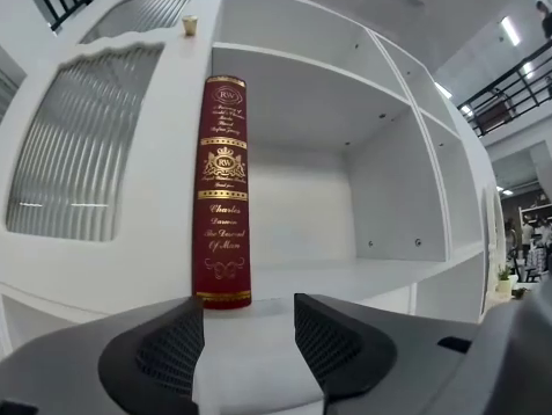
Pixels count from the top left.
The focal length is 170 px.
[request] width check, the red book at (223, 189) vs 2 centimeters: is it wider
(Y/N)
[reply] Y
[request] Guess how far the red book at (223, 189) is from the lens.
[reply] around 0.140 meters
